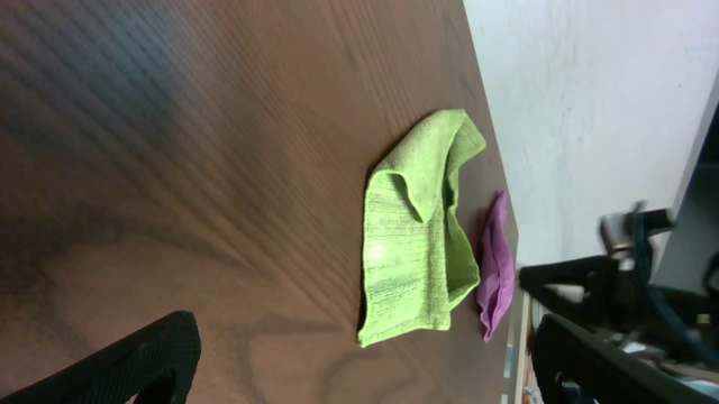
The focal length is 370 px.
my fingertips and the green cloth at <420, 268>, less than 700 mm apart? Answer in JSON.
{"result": true}
